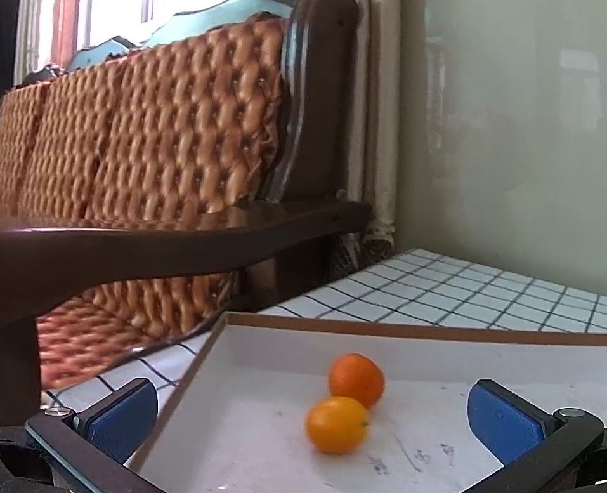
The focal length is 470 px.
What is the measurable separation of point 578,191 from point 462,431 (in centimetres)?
44.7

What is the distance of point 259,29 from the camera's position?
2.210ft

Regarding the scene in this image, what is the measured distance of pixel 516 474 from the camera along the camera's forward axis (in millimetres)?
68

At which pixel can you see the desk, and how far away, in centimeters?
(536, 293), 53.7 centimeters

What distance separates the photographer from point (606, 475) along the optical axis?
0.074m

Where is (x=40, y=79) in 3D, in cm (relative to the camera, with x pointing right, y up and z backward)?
(-90.6, 58.3, -138.1)

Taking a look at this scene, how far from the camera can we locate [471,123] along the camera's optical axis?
2.160ft

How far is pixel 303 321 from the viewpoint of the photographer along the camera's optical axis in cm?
34.2

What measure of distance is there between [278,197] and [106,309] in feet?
1.481

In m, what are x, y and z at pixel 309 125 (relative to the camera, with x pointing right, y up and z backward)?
(0.008, 0.169, -0.650)

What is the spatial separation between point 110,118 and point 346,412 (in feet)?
2.966

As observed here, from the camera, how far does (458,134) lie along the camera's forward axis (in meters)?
0.675

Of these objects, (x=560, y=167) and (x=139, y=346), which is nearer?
(x=560, y=167)

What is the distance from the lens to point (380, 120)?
0.707m

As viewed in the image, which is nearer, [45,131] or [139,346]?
[139,346]

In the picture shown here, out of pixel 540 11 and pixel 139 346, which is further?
pixel 139 346

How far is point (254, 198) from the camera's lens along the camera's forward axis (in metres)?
0.660

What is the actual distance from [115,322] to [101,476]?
31.07 inches
